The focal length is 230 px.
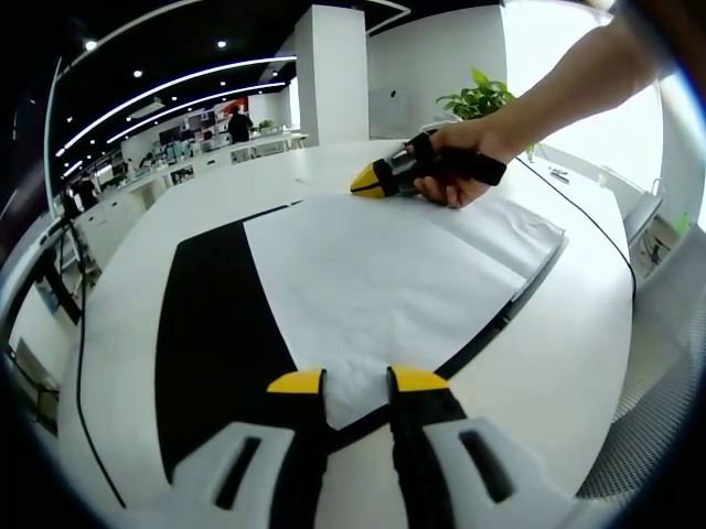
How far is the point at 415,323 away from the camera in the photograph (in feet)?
0.478

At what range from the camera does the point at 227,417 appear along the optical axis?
9.6cm

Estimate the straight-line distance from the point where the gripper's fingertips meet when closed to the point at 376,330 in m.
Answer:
0.035

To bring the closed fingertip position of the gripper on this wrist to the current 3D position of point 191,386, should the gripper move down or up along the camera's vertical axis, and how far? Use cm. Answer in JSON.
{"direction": "down", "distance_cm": 2.1}

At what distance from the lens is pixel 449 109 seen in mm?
739

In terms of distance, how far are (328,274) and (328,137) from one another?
2.869 metres

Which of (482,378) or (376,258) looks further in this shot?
(376,258)

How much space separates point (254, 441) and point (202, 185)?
0.767m

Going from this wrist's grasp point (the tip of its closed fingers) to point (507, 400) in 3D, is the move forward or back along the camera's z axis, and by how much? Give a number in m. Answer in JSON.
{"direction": "back", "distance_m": 0.020}

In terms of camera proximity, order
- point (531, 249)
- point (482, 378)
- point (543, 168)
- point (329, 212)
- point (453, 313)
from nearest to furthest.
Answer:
point (482, 378), point (453, 313), point (531, 249), point (329, 212), point (543, 168)

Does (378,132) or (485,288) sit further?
(378,132)

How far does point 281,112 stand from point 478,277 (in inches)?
287.97

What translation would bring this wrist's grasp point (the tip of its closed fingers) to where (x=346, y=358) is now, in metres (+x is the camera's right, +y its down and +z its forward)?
(-0.009, -0.003, 0.013)

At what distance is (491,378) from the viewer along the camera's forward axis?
110 millimetres

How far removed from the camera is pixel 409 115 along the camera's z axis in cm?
266.7

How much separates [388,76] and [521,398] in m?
3.853

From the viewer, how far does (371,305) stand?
0.532ft

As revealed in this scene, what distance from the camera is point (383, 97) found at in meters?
2.877

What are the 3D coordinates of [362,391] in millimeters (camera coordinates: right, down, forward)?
(4, 68, 111)

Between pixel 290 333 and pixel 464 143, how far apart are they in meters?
0.272

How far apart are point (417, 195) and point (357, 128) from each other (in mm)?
2927

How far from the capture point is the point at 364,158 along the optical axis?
638 mm

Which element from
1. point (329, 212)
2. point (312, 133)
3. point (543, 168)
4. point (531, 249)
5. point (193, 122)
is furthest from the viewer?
point (193, 122)

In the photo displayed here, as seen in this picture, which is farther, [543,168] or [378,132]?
[378,132]

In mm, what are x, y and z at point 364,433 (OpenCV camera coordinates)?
(5, 85, 94)

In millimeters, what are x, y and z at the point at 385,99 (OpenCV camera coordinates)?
(456, -2506, 2857)

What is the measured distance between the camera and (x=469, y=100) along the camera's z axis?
628 millimetres
